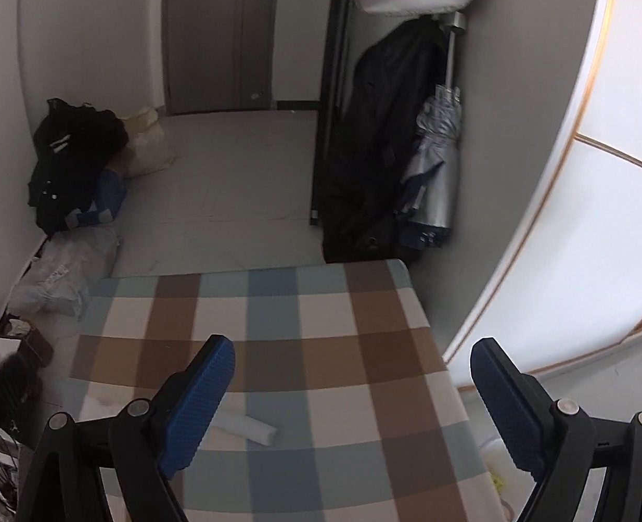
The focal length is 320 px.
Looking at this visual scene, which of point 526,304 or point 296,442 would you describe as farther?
point 526,304

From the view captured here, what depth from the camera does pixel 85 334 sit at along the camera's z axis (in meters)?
0.32

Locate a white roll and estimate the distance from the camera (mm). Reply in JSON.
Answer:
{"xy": [246, 428], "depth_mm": 266}

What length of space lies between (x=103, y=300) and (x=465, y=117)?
55.0cm

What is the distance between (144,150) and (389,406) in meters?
1.51

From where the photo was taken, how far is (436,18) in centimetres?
33.2

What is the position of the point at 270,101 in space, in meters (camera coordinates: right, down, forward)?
(-0.402, -1.205, 2.207)

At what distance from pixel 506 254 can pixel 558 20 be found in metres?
0.26

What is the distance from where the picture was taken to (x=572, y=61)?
17.1 centimetres

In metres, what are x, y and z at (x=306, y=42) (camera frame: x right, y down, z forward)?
(-0.136, -1.543, 1.895)

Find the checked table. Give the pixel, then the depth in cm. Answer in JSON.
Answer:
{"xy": [298, 370], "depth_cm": 32.5}

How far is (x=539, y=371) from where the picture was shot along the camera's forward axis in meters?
0.61

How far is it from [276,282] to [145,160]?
133.6cm

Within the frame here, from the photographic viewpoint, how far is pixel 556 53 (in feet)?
0.61

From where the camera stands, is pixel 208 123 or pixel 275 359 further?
pixel 208 123

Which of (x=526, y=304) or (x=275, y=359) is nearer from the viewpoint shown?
(x=275, y=359)

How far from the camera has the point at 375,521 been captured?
8.31 inches

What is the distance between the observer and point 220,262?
103.6 centimetres

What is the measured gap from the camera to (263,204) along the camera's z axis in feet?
4.23
